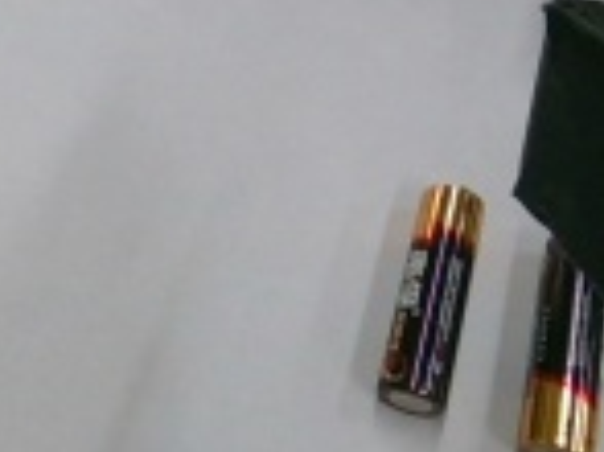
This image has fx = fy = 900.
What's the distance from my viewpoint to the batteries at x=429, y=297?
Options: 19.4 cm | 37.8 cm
19.4 cm
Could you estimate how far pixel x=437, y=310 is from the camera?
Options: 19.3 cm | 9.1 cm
19.3 cm
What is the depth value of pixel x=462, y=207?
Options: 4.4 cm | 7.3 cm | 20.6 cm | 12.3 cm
20.6 cm
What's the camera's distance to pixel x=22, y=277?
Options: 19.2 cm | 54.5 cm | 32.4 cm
19.2 cm
